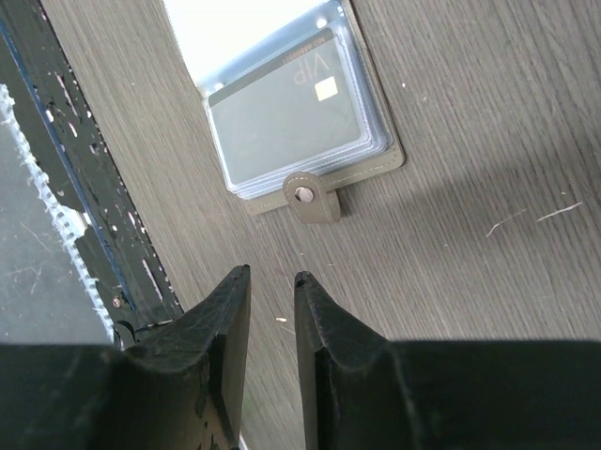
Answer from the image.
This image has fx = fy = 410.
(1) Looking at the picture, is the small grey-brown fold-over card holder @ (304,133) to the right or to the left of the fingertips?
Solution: Right
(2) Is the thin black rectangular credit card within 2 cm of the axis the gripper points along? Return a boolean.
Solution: True
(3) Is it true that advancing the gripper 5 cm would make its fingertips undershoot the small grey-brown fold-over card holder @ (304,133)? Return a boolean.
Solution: True
